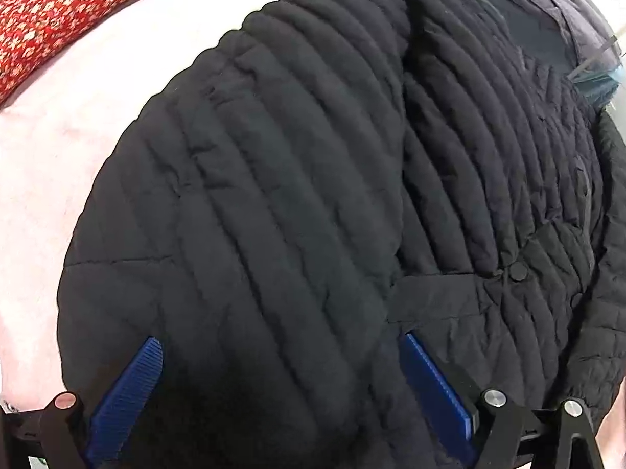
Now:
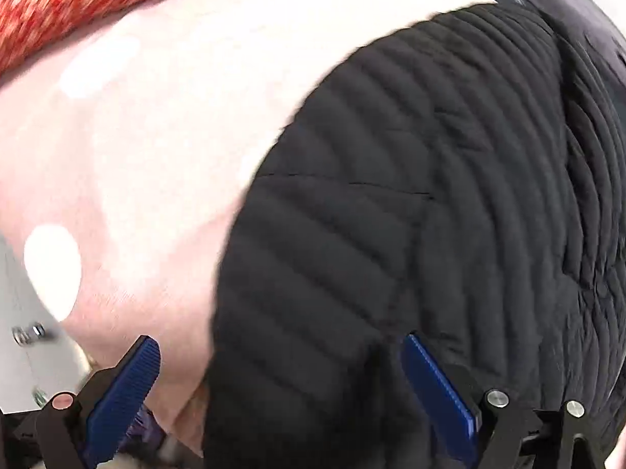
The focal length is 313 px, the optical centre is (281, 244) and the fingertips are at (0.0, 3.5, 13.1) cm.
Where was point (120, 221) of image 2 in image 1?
[10, 312]
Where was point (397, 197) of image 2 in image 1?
[144, 265]
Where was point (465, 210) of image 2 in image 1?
[197, 263]
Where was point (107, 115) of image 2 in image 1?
out of view
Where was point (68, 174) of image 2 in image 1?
out of view
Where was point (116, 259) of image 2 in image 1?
[13, 343]
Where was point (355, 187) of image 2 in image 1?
[115, 265]
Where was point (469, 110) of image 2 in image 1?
[227, 137]
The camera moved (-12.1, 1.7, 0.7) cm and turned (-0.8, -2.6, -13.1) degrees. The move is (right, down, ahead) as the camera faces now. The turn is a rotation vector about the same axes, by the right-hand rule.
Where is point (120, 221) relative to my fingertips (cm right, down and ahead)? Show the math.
In image 1: (10, 312)
Lens distortion: too large to triangulate
Estimated depth ≈ 18.7 cm
Right of the camera ≈ -10.6 cm
Down from the camera ≈ -1.5 cm
Offset = (right, down, depth) − fingertips = (-10.6, -1.5, 18.7) − (0.0, 3.5, 13.1) = (-10.6, -5.0, 5.6) cm
Between the fingers? no
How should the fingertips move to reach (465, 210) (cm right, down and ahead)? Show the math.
In image 1: (197, 263)
Lens distortion: too large to triangulate
Estimated depth ≈ 13.9 cm
Right of the camera ≈ 9.4 cm
Down from the camera ≈ -1.7 cm
Offset = (right, down, depth) − fingertips = (9.4, -1.7, 13.9) − (0.0, 3.5, 13.1) = (9.4, -5.2, 0.8) cm
Between the fingers? no
